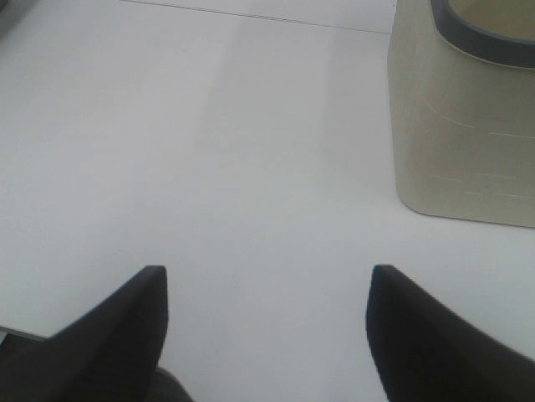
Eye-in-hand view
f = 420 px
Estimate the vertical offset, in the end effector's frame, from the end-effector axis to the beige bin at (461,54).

5.3 cm up

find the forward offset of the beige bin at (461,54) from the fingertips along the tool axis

approximately 20.1 cm

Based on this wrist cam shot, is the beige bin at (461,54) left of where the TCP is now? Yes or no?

no

